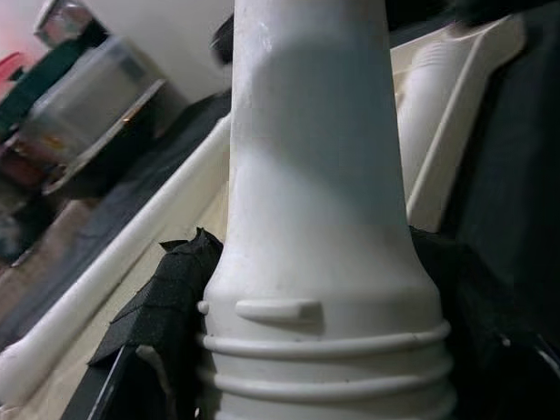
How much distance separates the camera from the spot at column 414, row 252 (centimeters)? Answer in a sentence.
Relative to the camera, the spot at column 414, row 252 sits at a depth of 6.8 cm.
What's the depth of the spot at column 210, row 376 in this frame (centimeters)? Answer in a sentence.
The estimated depth of the spot at column 210, row 376 from the camera is 6.4 cm.
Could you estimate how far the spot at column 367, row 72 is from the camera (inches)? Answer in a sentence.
The estimated depth of the spot at column 367, row 72 from the camera is 2.8 in.
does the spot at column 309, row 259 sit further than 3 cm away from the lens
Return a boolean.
True
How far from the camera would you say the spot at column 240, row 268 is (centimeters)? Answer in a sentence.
In camera coordinates, the spot at column 240, row 268 has a depth of 6.5 cm.
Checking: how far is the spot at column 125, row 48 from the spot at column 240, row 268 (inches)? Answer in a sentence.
From the spot at column 125, row 48 to the spot at column 240, row 268 it is 38.1 in.
